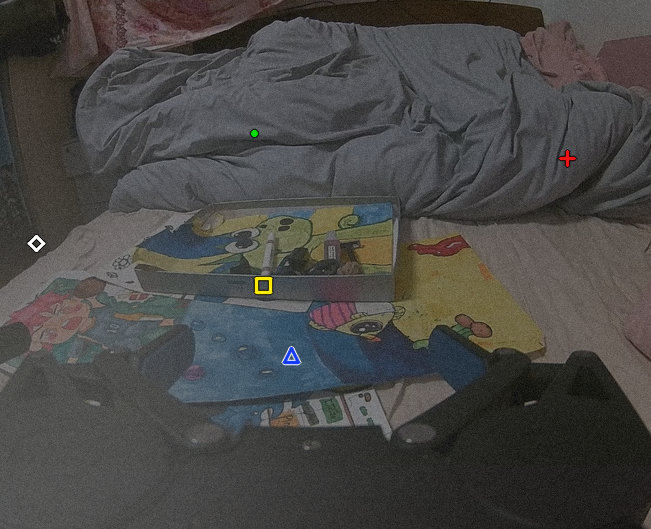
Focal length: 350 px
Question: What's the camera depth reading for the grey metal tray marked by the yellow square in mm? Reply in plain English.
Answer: The camera is 408 millimetres from the grey metal tray marked by the yellow square.

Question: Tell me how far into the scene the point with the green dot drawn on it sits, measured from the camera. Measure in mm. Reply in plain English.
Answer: 652 millimetres from the camera.

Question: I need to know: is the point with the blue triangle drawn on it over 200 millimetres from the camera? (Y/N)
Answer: Y

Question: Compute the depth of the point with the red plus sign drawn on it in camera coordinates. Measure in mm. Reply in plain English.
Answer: That's 445 millimetres.

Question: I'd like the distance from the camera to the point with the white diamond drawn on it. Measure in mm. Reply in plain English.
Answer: 1006 millimetres or so.

